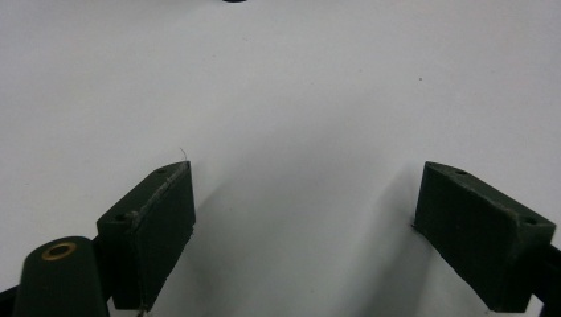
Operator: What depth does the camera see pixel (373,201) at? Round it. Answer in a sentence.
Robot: The camera is separated from pixel (373,201) by 4 in.
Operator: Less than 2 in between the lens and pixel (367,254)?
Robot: No
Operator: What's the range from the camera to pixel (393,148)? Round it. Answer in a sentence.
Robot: Pixel (393,148) has a depth from the camera of 5 in.
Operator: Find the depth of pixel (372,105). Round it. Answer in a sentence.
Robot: Measured from the camera, pixel (372,105) is 5 in away.
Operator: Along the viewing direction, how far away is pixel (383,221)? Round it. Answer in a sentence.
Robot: The depth at pixel (383,221) is 4 in.
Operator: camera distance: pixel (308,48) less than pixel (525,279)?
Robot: No
